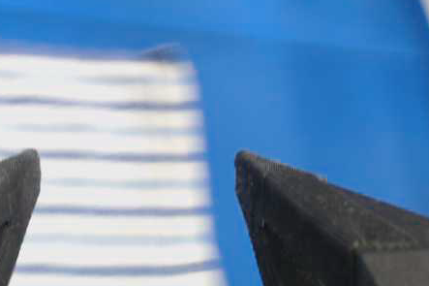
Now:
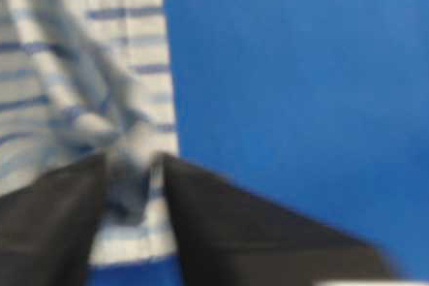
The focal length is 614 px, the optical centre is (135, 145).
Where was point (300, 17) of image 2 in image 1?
[307, 134]
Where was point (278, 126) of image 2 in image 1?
hidden
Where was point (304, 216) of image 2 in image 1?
on the gripper
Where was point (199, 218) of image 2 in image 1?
on the gripper
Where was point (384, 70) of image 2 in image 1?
[374, 188]
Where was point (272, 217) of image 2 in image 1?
on the gripper
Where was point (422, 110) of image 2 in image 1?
hidden
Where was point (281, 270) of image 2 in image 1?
on the gripper
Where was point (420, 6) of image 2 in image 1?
[410, 133]
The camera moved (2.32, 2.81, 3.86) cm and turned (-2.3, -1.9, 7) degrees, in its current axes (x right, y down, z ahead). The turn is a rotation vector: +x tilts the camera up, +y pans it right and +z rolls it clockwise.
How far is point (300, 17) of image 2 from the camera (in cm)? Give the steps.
In image 1: (307, 134)
Lens distortion: small
Without the rotation = (307, 134) rotated by (2.3, 1.9, -7) degrees = (325, 87)
Shift in y = 87 - 17 = 70 px
Pixels from centre = 87 - 145 = -58 px
Depth = (focal length * move down - pixels from centre * move ahead) / shift = (614 * 2.81 - (-58) * 3.86) / 70 = (1725.34 - (-223.88)) / 70 = 1949.22 / 70 = 27.8 cm
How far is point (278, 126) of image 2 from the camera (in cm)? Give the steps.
In image 1: hidden, so can't triangulate
Estimated depth ≈ 26.0 cm
